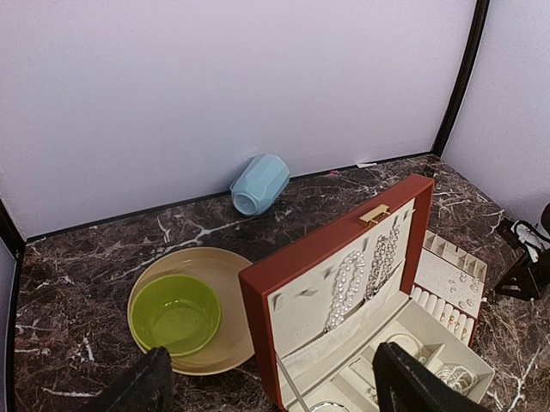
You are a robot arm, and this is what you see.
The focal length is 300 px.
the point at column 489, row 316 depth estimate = 39.0 centimetres
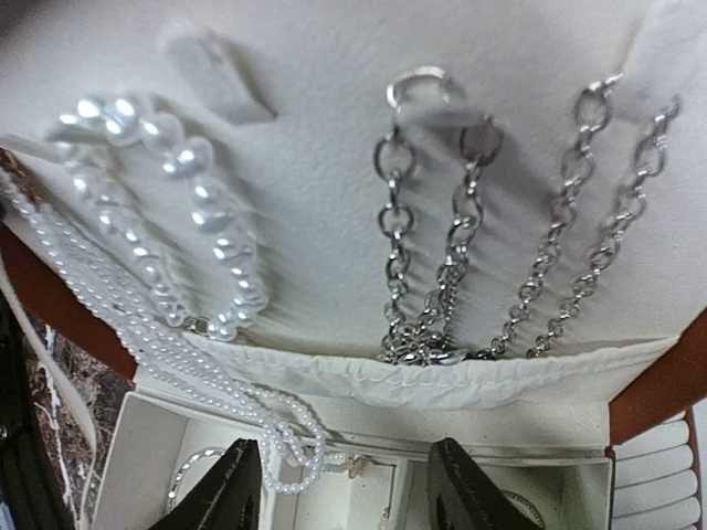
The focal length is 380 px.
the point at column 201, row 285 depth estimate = 9.2 centimetres
